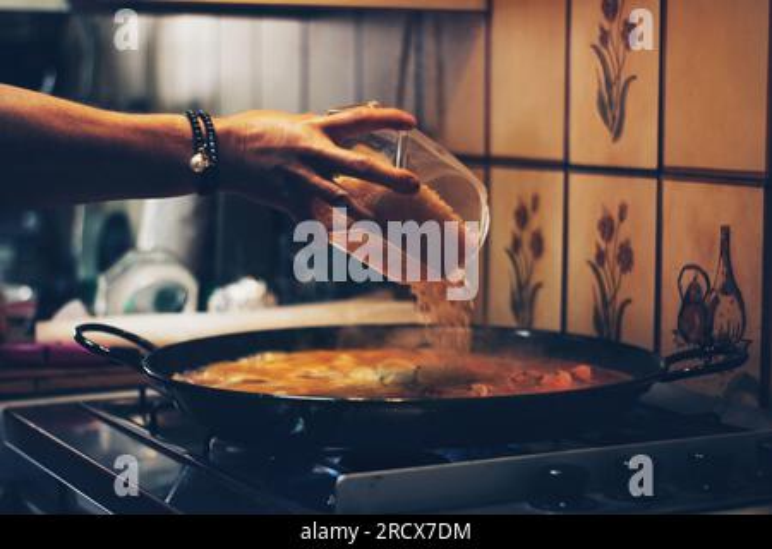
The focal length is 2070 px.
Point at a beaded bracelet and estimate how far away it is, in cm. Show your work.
Location: (205, 151)
Endpoints: (199, 108), (208, 193)
Apparent size = sqrt((208 - 199)**2 + (193 - 108)**2) = 85 px
True size ~ 6.5 cm
Distance from the camera = focal length * true size / apparent size = 2070 * 6.5 / 85 = 158.3 cm
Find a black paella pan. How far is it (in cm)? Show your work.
Location: (405, 412)
Endpoints: (76, 340), (745, 361)
Apparent size = sqrt((745 - 76)**2 + (361 - 340)**2) = 669 px
True size ~ 49.9 cm
Distance from the camera = focal length * true size / apparent size = 2070 * 49.9 / 669 = 154.4 cm
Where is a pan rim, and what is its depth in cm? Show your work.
Location: (405, 400)
Endpoints: (143, 369), (663, 369)
Apparent size = 663 - 143 = 520 px
True size ~ 39.7 cm
Distance from the camera = focal length * true size / apparent size = 2070 * 39.7 / 520 = 158.0 cm
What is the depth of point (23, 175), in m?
1.57
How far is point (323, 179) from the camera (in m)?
1.56
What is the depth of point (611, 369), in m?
1.78
